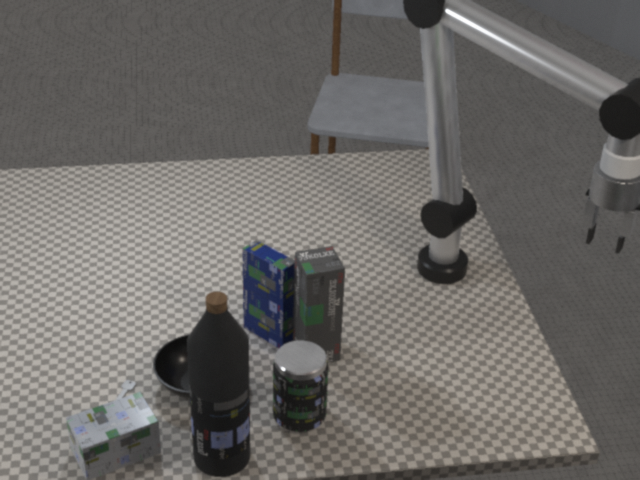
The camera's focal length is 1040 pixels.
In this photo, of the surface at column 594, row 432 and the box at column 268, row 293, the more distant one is the surface at column 594, row 432.
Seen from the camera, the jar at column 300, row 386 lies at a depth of 5.2 ft.
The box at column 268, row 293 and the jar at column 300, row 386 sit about 0.7 ft from each other.
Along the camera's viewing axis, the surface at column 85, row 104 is 14.6 ft out.
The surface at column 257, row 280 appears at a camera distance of 5.8 ft.
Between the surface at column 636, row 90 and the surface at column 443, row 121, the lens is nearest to the surface at column 636, row 90.
